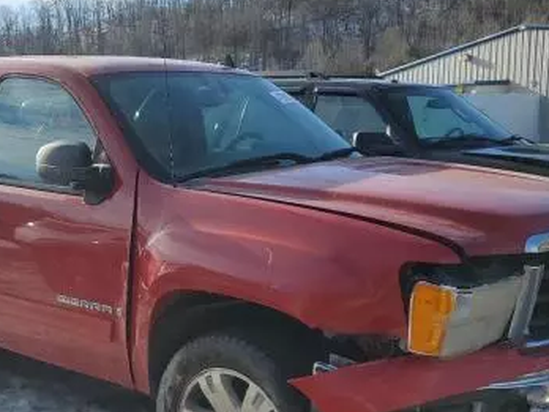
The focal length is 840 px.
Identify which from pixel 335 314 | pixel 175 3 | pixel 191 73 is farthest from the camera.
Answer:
pixel 175 3

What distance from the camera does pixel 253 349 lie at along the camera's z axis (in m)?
3.08

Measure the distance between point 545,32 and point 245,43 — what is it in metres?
29.7

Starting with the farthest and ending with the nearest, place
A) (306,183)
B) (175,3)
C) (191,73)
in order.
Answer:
1. (175,3)
2. (191,73)
3. (306,183)

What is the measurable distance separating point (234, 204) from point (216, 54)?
5257 millimetres

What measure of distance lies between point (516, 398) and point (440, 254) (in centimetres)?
56

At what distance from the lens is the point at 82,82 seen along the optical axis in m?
3.92

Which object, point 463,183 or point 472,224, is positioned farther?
point 463,183

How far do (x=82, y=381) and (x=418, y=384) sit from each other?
2.76 meters

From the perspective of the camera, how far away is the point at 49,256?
376cm

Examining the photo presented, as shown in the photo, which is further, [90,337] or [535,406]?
[90,337]

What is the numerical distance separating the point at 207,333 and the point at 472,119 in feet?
17.1

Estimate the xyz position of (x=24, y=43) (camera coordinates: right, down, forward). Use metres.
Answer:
(-2.52, -1.64, 8.41)

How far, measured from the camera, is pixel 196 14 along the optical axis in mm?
8764

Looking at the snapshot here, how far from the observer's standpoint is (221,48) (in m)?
8.39

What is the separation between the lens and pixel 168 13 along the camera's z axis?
7465 mm

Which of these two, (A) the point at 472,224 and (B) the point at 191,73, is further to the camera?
(B) the point at 191,73

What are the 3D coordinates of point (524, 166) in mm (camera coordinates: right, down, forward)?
(1831, -283, 6410)

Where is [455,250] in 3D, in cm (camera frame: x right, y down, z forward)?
(59, 15, 283)

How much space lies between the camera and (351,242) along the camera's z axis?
114 inches

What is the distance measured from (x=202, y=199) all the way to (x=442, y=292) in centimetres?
106

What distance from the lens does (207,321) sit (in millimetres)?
3351

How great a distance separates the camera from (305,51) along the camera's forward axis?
2717 inches
